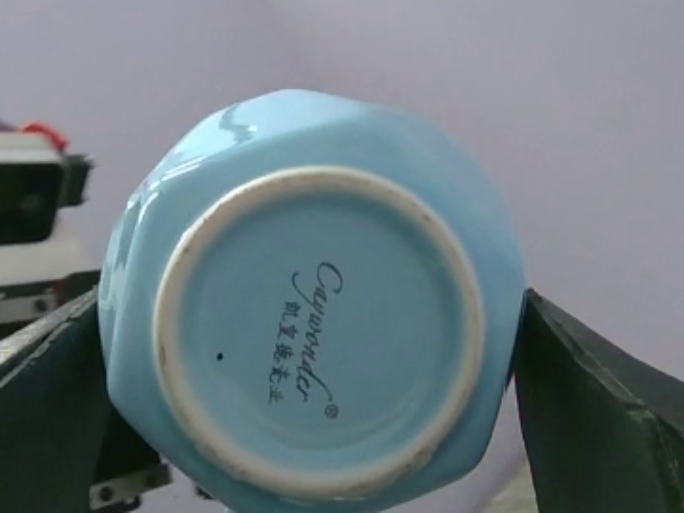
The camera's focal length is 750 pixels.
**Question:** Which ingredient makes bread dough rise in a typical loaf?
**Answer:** Yeast

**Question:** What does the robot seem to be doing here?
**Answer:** It seems to be gripping a ceramic item and holding it with its base facing the camera.

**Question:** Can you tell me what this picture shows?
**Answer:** The glossy light blue underside of a ceramic piece, marked with the name Caywonder and some Chinese characters, is held between two dark gripper fingers against a pale background.

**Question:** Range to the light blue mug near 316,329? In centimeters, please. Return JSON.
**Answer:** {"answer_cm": 10.7}

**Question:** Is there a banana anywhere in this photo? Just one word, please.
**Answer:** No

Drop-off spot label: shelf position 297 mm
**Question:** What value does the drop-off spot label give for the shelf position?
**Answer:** The label gives a shelf position of 297 mm.

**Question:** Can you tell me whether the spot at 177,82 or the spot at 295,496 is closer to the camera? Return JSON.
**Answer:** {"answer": "spot at 295,496"}

